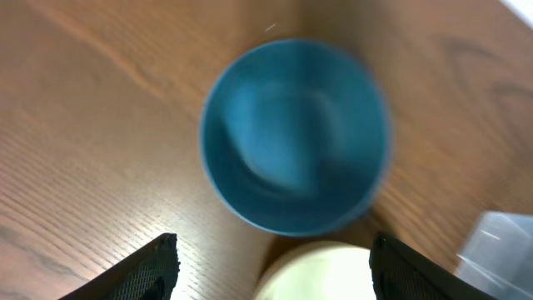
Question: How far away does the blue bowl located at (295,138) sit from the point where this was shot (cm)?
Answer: about 29.6 centimeters

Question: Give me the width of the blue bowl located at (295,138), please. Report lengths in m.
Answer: about 0.171 meters

